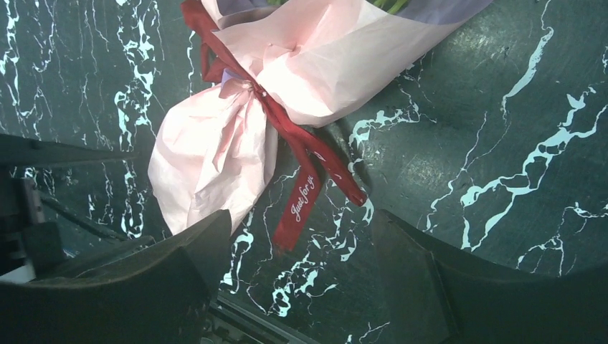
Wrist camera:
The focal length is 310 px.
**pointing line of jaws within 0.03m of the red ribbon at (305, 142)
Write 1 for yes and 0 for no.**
0

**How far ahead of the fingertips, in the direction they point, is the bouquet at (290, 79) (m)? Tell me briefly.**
About 0.107m along the axis.

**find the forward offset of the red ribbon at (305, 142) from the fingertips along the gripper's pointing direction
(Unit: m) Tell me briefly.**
The red ribbon at (305, 142) is 0.112m ahead.

